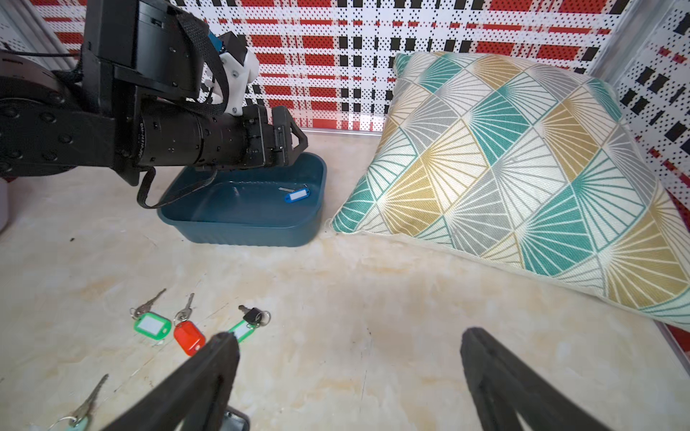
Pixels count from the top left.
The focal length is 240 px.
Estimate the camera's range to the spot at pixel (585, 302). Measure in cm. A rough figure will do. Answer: about 32 cm
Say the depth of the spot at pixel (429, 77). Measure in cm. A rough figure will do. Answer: about 40 cm
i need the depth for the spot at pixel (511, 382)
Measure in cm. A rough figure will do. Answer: about 7 cm
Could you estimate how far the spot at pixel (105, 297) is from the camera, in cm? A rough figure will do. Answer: about 34 cm
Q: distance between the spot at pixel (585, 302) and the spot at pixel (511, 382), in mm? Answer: about 377 mm
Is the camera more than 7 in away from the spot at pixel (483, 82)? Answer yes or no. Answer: yes
